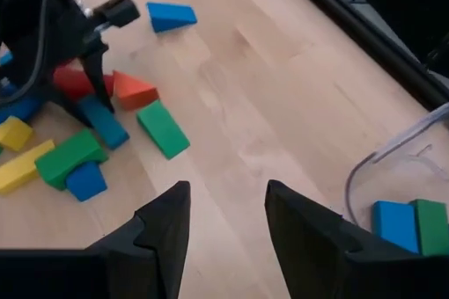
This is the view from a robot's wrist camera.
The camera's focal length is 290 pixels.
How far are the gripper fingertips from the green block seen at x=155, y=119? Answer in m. That's about 0.208m.
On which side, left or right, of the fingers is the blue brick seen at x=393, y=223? Going by the photo, right.
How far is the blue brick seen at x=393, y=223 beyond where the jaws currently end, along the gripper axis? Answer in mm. Looks like 110mm.
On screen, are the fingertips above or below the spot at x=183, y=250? In the photo, the fingertips are above the spot at x=183, y=250.
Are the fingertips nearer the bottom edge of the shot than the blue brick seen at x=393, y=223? No.
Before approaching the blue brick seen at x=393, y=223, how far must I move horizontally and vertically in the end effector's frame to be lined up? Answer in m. It's 0.152m right and 0.098m down.
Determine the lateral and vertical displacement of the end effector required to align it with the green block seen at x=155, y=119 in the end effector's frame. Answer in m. The gripper should go 0.065m left and 0.028m down.
